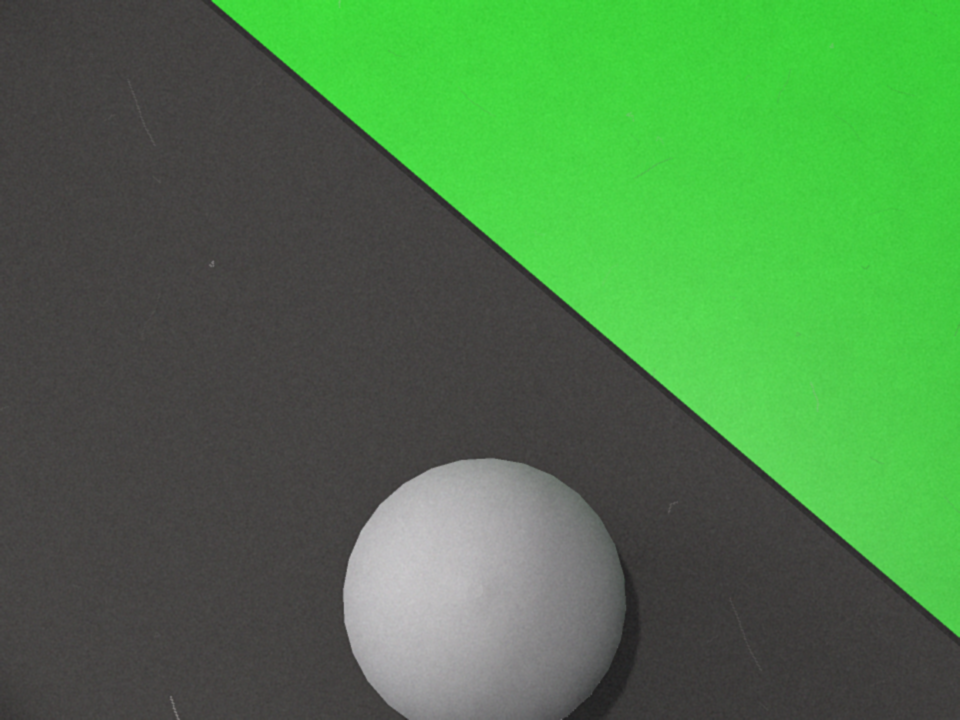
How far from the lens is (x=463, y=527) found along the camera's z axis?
0.645 metres

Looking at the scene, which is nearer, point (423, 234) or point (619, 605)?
point (619, 605)

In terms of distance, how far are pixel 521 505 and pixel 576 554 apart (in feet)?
0.056

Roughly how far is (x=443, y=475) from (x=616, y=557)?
46 mm

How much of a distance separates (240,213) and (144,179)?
0.027 metres

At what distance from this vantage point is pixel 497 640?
2.098 feet

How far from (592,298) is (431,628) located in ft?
3.427

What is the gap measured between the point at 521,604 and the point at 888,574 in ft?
3.382

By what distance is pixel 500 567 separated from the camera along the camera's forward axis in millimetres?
640

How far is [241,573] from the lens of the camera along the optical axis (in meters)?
0.712

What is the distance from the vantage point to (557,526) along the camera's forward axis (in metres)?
0.650

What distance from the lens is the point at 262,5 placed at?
5.641 ft

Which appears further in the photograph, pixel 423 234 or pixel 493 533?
pixel 423 234

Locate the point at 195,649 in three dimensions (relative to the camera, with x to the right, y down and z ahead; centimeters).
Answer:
(-7.3, 7.4, 71.0)

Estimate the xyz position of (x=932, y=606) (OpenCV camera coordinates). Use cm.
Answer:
(26.7, 14.5, 163.7)

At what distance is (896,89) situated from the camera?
1.686 metres

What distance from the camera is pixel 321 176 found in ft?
2.384

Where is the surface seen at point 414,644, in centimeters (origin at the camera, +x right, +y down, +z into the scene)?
(-1.5, 6.6, 64.4)

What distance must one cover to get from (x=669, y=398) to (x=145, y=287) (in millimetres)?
140

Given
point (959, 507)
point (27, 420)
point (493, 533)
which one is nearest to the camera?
point (493, 533)

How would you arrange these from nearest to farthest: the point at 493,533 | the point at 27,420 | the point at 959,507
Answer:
1. the point at 493,533
2. the point at 27,420
3. the point at 959,507

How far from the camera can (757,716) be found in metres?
0.698
